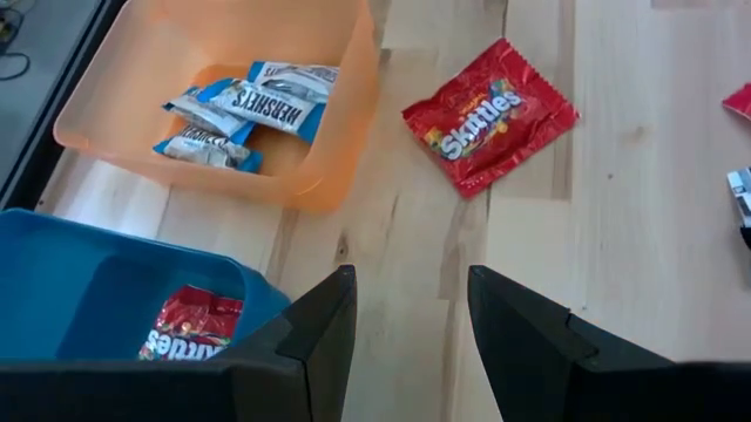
Gripper needs to go left or right to reach the packet at (200, 147)?
[a] right
[b] left
=> [b] left
Are the gripper and the red candy at (496, 113) aligned to within 5 cm?
[a] Yes
[b] No
=> [b] No
How much more forward travel do the fingers need to be level with the red candy at (496, 113)?
[a] 13.6 cm
[b] 5.6 cm
[c] 8.8 cm
[d] 21.2 cm
=> [a] 13.6 cm
Should the end effector go left or right so it's aligned with the blue tray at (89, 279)?
[a] left
[b] right
=> [a] left
What is the projected distance from the fingertips to the packet at (200, 147) along the approach direction?
[a] 26.3 cm
[b] 16.4 cm
[c] 42.2 cm
=> [b] 16.4 cm
Which way, up or down in its own camera frame, should the end effector shift to point directly at the packet at (200, 147)?
[a] up
[b] down
=> [a] up
How far must you still advance to be level with the blue tray?
[a] 8.5 cm
[b] 13.9 cm
[c] 22.6 cm
=> [b] 13.9 cm
